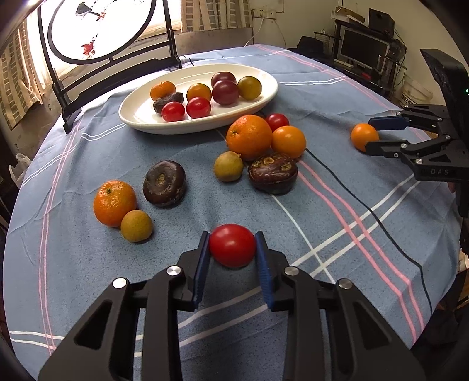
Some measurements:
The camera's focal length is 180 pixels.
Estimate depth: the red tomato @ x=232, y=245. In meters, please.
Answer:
0.102 m
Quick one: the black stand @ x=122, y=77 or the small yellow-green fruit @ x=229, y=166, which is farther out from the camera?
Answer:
The black stand
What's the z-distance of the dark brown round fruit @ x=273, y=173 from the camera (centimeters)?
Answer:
13.9 cm
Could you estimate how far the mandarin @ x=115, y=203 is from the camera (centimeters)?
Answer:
12.3 cm
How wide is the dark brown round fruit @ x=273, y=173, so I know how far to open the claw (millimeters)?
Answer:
40 mm
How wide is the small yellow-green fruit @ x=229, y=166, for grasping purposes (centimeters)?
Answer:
2.6 cm
